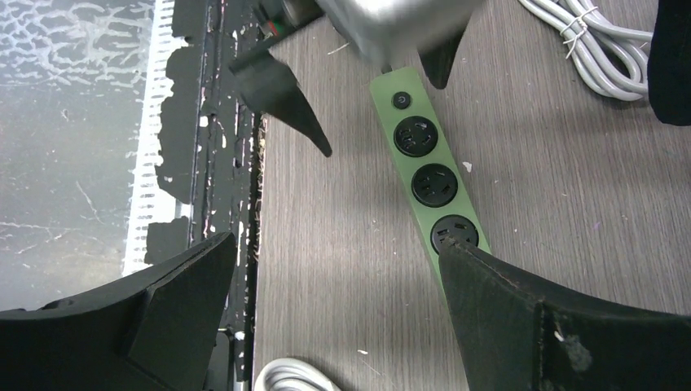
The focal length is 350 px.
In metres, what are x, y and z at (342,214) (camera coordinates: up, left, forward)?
(-0.013, -0.001, 0.322)

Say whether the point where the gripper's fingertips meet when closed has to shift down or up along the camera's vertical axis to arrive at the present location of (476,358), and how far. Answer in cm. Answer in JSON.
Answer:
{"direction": "down", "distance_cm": 3.2}

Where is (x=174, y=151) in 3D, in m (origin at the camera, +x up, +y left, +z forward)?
(0.049, 0.170, 0.358)

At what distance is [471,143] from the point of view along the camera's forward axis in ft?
1.040

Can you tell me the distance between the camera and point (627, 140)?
29.7 cm

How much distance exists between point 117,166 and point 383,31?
372 millimetres

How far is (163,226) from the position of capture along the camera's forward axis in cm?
34.3

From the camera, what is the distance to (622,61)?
0.299m

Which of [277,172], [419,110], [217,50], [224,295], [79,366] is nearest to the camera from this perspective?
[79,366]

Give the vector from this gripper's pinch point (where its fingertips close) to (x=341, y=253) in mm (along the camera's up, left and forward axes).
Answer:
(-30, -4, 165)

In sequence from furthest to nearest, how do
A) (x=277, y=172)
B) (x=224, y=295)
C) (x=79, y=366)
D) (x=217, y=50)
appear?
(x=217, y=50), (x=277, y=172), (x=224, y=295), (x=79, y=366)

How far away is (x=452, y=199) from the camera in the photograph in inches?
11.07

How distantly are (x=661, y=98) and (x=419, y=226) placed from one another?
16.3 centimetres

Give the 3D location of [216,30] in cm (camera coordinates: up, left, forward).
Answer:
(18.7, 13.8, 38.6)

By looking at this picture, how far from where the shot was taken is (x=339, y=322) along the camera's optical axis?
30.2cm

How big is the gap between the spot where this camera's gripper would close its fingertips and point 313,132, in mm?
83

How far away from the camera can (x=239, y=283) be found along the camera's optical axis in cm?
32.2

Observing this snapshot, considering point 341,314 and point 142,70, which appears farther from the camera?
point 142,70

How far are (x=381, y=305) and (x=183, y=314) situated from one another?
0.220m

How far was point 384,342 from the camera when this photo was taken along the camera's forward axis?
0.293 m

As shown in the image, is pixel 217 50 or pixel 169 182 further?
pixel 217 50

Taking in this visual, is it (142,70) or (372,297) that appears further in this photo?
(142,70)

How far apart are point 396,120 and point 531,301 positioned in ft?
0.797

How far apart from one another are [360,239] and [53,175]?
33.8 centimetres

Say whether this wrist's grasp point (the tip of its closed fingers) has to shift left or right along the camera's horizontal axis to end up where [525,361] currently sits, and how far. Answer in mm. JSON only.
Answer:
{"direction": "right", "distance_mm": 45}

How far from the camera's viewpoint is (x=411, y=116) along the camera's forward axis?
0.980ft

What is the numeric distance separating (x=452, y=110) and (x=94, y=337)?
0.320m
